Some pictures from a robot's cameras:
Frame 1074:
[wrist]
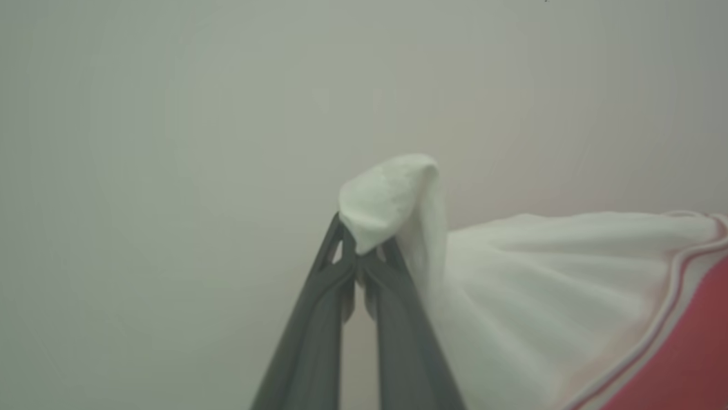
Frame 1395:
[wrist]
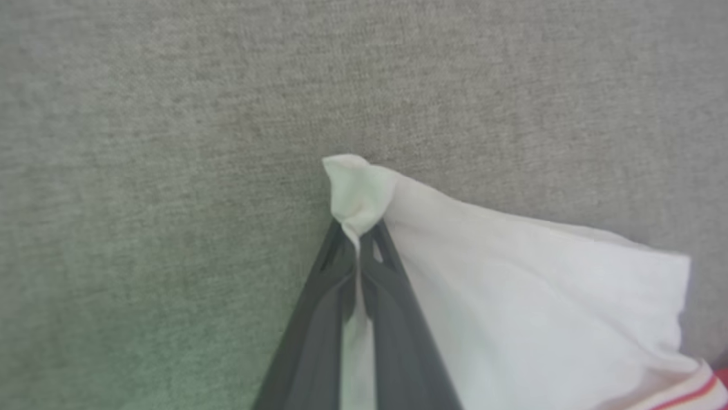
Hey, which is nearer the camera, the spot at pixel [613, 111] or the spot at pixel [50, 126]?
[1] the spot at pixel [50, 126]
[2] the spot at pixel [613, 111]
[1]
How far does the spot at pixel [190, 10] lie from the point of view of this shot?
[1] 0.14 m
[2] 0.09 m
[2]
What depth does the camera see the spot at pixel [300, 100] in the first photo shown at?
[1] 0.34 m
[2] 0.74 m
[1]
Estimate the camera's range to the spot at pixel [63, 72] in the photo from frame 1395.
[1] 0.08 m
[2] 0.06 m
[1]
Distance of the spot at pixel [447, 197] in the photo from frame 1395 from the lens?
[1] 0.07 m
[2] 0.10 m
[2]
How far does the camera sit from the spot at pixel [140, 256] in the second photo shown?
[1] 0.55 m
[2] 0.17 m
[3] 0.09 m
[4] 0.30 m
[3]
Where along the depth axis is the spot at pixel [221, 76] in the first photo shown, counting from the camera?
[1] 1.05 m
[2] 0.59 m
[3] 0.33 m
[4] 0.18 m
[3]
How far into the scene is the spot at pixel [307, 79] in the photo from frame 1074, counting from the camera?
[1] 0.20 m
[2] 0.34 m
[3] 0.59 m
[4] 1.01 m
[2]
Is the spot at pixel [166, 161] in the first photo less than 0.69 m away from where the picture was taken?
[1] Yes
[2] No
[1]
